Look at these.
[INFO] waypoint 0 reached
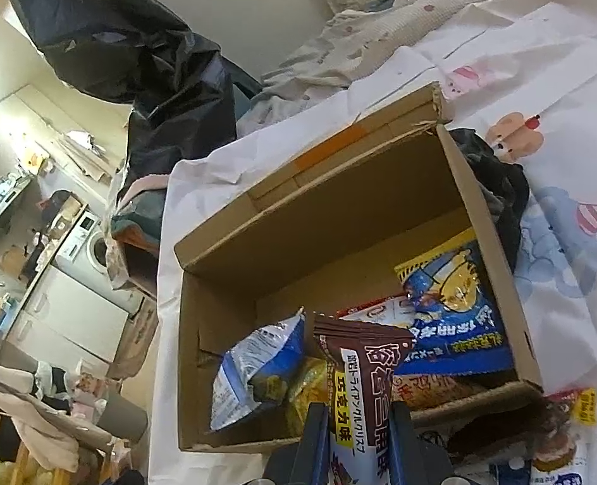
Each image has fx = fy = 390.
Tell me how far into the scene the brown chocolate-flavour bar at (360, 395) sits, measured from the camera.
The z-distance from the camera to the brown chocolate-flavour bar at (360, 395) is 10.7 cm.
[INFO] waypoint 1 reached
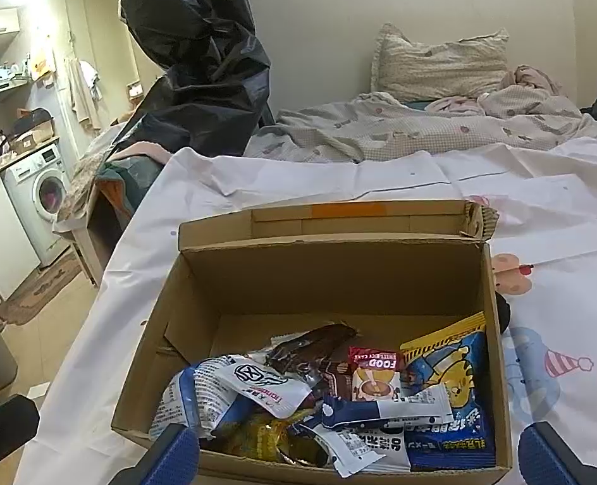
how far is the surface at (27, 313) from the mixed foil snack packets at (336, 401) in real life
The surface at (27, 313) lies at a distance from the mixed foil snack packets at (336, 401) of about 232.9 cm.
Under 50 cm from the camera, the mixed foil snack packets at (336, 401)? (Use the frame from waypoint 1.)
yes
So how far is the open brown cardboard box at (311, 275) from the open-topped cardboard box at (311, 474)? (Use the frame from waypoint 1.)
The distance of the open brown cardboard box at (311, 275) from the open-topped cardboard box at (311, 474) is about 18.2 cm.
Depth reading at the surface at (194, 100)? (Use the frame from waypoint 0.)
The depth of the surface at (194, 100) is 87.8 cm.
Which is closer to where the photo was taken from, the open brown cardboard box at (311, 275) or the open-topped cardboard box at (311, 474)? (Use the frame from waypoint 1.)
For the open brown cardboard box at (311, 275) versus the open-topped cardboard box at (311, 474), closer to the camera is the open-topped cardboard box.
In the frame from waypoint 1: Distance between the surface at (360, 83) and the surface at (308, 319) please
Straight-line distance, the surface at (360, 83) to the surface at (308, 319): 143.2 cm.
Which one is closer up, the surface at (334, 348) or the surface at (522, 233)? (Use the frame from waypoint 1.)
Of the surface at (334, 348) and the surface at (522, 233), the one in front from the camera's view is the surface at (334, 348).
